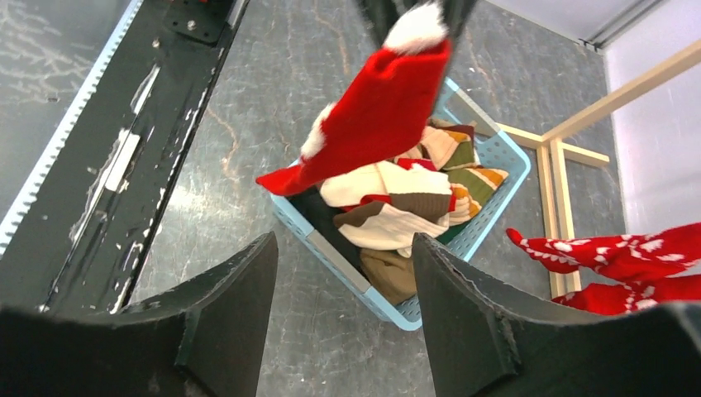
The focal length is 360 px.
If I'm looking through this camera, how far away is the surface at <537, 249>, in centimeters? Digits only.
33.5

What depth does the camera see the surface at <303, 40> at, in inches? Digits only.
21.1

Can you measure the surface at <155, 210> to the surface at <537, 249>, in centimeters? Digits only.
39.9

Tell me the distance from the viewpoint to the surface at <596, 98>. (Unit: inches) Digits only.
28.0

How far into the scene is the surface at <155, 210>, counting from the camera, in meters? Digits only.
0.396

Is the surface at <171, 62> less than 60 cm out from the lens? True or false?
true

